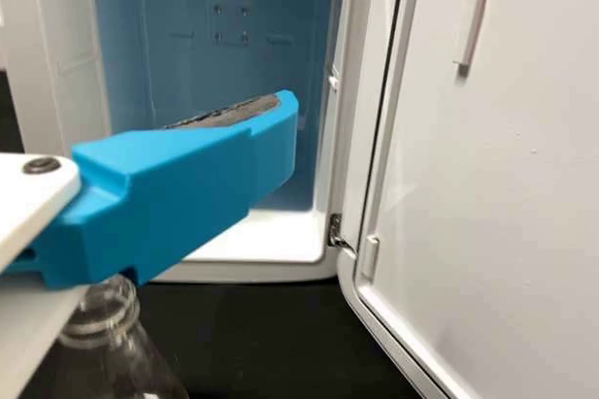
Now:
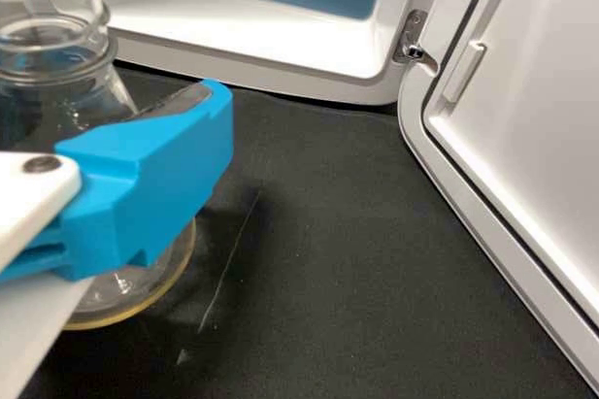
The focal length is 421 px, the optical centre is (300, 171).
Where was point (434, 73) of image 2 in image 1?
[354, 256]
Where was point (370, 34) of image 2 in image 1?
[312, 222]
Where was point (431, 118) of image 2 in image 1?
[360, 288]
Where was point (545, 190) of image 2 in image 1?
[436, 340]
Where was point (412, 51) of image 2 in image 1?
[337, 242]
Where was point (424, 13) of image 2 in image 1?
[340, 214]
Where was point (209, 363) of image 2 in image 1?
out of view
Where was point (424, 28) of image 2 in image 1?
[341, 225]
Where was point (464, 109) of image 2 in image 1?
[379, 280]
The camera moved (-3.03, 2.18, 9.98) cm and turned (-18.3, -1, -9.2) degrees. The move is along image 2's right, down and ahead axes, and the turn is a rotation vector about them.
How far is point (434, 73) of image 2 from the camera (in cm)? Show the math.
In image 1: (354, 256)
Lens distortion: small
With the camera's turn undone = (354, 256) rotated by (18.3, 1, 9.2) degrees = (357, 129)
Parallax in x = 357 - 434 = -77 px
Pixels from centre = 357 - 300 = 57 px
Depth = (focal length * move right - pixels from centre * move ahead) / parallax = (421 * (-3.03) - 57 * 9.98) / (-77) = (-1275.63 - 568.86) / (-77) = -1844.49 / (-77) = 24.0 cm
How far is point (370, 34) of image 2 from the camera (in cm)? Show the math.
In image 1: (312, 222)
Lens distortion: small
With the camera's turn undone = (312, 222) rotated by (18.3, 1, 9.2) degrees = (322, 89)
Parallax in y = 89 - 34 = 55 px
Pixels from centre = 89 - 171 = -82 px
Depth = (focal length * move down - pixels from centre * move ahead) / parallax = (421 * 2.18 - (-82) * 9.98) / 55 = (917.78 - (-818.36)) / 55 = 1736.14 / 55 = 31.6 cm
